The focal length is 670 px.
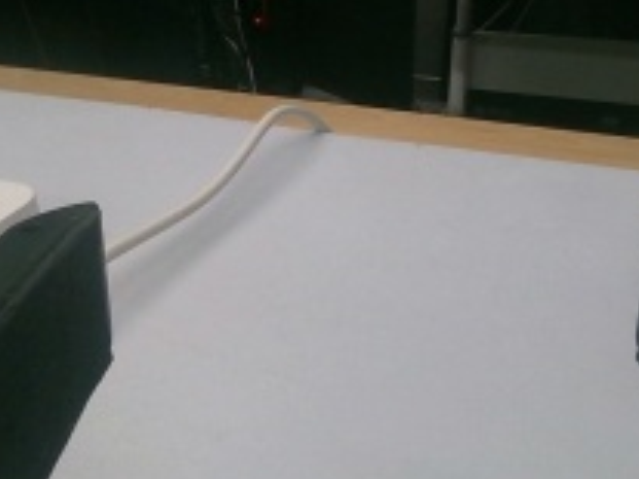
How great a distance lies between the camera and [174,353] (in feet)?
0.867

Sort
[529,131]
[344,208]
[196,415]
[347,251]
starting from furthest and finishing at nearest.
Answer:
[529,131], [344,208], [347,251], [196,415]

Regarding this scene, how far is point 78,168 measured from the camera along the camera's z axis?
1.325 ft

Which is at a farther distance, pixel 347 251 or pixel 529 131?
pixel 529 131

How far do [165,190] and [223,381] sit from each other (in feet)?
0.522

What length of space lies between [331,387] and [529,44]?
1716 mm

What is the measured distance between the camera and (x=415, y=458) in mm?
223

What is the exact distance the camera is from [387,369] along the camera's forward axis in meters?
0.257

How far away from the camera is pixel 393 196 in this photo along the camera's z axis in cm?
37.3

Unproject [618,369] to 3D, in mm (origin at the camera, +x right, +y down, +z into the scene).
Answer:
(111, 48, 257)

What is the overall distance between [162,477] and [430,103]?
1979mm

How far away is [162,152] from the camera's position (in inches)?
16.65

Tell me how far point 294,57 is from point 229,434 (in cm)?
225.9

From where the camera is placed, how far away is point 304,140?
0.437m

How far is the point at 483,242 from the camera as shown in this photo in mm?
332

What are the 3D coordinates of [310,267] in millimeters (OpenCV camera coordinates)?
(-5, 12, 314)

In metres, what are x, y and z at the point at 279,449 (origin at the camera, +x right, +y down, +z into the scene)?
(-0.013, 0.069, 0.226)

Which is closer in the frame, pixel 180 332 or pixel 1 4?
pixel 180 332

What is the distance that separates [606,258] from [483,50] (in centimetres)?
161.7

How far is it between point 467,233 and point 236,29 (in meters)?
1.959

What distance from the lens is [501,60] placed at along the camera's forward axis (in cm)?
181.6

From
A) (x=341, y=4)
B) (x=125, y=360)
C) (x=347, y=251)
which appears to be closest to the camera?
(x=125, y=360)

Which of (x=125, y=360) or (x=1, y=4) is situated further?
(x=1, y=4)
